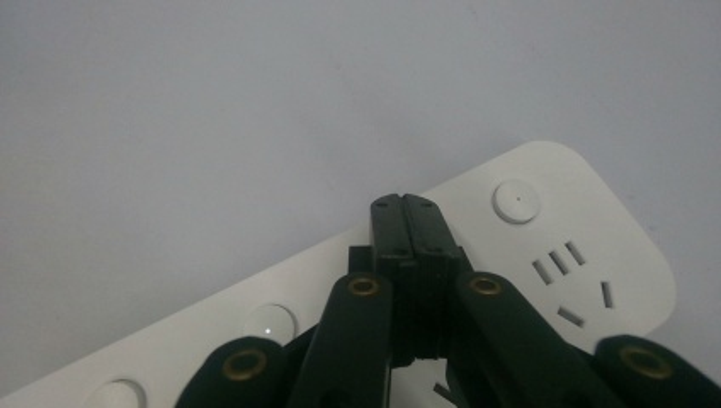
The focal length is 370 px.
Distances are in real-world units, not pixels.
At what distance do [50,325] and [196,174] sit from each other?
7.2cm

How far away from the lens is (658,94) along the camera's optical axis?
171 millimetres

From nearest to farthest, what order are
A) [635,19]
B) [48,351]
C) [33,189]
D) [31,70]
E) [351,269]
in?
1. [351,269]
2. [48,351]
3. [33,189]
4. [31,70]
5. [635,19]

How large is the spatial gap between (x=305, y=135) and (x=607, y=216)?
4.52 inches

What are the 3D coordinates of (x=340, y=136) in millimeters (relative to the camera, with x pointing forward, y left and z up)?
(159, 8, 29)

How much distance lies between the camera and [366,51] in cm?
17.7

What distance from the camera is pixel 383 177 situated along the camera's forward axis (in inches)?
5.98

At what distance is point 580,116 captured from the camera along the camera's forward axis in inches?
6.52

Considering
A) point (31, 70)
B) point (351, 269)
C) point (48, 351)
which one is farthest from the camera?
point (31, 70)

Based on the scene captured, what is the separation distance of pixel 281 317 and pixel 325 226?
50mm

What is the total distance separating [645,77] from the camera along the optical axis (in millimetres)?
175

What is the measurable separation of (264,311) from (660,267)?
0.116 meters

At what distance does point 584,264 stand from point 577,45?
128mm

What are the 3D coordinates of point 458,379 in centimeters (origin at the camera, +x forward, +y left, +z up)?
(7.1, -1.9, -3.4)

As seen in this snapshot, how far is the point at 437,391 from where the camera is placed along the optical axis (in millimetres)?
92

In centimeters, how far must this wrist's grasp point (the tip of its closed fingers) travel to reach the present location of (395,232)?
3.0

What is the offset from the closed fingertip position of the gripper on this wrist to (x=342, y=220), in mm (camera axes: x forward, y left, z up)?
(32, 15, 2)

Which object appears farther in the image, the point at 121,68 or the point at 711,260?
the point at 121,68

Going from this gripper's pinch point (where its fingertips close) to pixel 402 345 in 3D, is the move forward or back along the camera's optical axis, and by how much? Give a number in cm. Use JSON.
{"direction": "back", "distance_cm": 3.7}

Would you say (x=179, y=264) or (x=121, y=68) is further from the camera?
(x=121, y=68)

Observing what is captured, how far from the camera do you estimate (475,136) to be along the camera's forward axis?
0.526ft

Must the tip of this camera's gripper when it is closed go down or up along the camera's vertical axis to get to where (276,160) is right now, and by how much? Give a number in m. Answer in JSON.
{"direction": "up", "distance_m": 0.027}

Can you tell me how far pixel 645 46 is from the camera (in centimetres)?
18.2

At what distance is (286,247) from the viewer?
0.459 ft

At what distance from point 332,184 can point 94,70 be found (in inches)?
4.91

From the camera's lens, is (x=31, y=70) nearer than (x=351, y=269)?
No

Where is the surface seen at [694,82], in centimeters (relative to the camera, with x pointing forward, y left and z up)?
(17.4, -16.0, 5.8)
